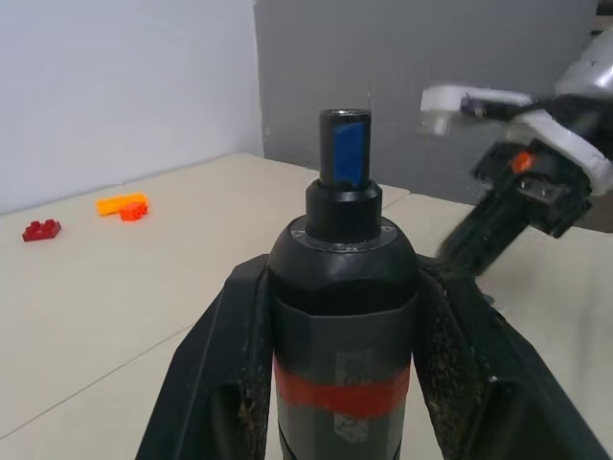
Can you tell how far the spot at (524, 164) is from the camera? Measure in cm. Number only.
20.0
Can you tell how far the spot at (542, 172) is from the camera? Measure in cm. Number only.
19.6
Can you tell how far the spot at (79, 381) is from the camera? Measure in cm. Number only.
26.1
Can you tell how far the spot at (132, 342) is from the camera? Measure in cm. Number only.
29.8
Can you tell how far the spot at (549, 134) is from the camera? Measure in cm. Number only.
19.7
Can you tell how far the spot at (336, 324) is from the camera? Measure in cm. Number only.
7.4
